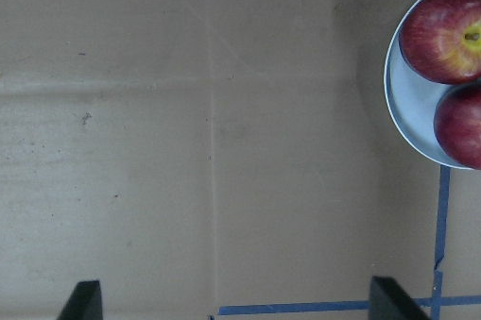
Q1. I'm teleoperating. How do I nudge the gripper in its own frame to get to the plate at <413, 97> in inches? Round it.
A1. right 7, up 3, forward 11

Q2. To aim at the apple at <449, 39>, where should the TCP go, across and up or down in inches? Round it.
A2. right 7, up 4

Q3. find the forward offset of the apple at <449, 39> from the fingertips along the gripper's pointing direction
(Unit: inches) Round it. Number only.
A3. 8

